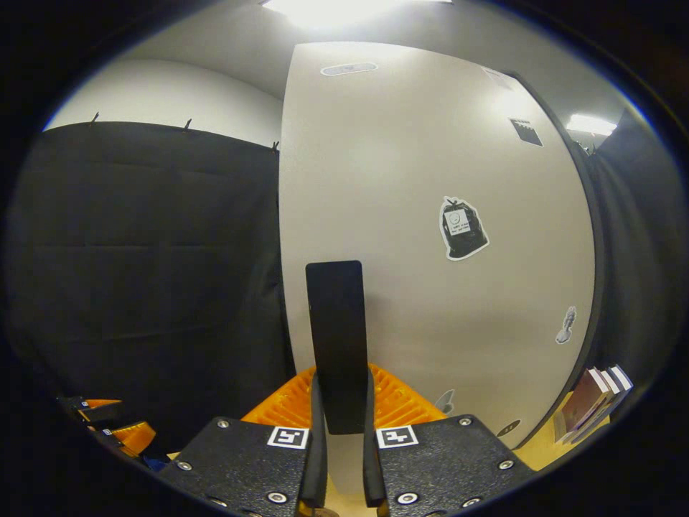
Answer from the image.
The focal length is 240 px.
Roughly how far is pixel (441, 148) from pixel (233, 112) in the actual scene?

2440 mm.

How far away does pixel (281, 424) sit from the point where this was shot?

69 mm.

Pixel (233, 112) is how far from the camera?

1647 mm.

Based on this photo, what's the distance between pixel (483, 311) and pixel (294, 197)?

202 mm.

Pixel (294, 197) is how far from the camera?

211 mm.

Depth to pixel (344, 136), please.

197 mm.

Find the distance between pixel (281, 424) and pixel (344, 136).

249 mm.

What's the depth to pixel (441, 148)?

165 mm.

